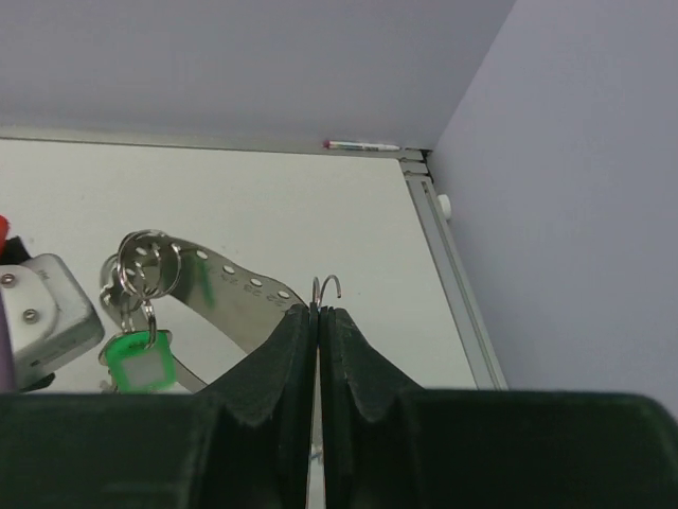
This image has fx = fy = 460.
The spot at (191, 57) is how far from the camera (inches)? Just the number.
22.4

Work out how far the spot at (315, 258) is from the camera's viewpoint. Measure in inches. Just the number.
23.0

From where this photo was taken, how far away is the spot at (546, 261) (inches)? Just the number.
21.4

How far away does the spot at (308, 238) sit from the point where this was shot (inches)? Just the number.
23.7

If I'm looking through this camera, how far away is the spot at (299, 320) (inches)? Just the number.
4.7

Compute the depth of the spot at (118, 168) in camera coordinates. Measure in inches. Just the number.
23.1

